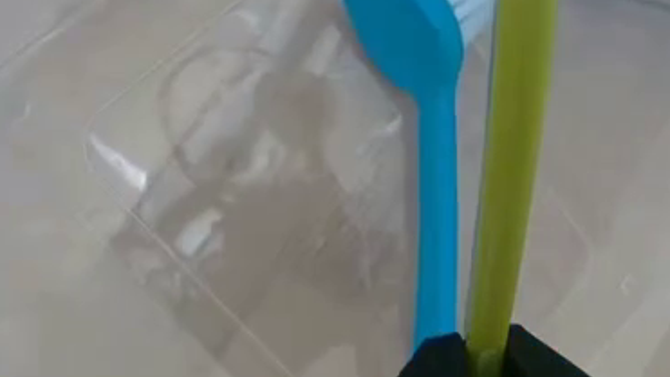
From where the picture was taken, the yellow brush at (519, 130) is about 74 millimetres away.
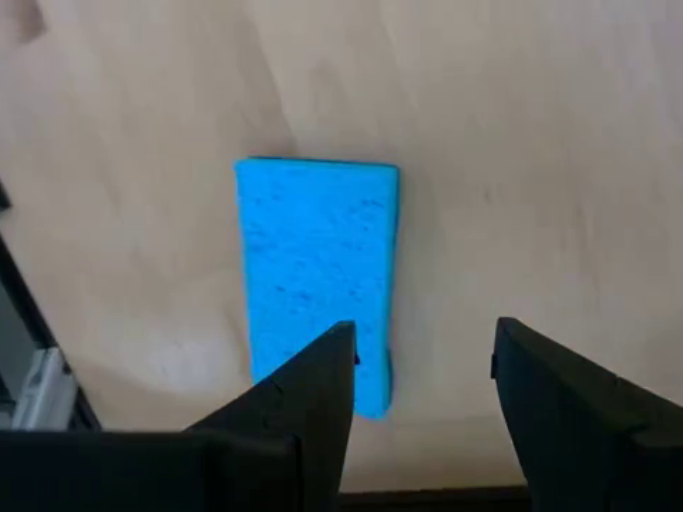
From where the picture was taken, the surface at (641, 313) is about 149 millimetres away.
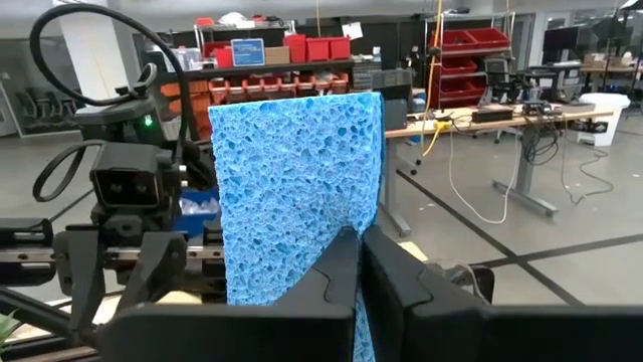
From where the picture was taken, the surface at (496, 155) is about 3891 millimetres away.
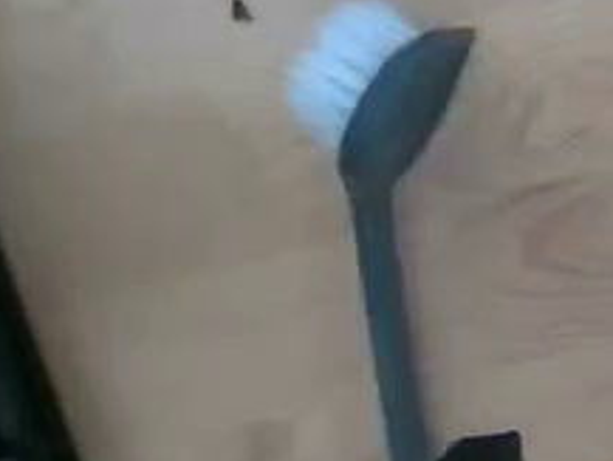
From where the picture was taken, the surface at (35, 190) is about 286 millimetres away.
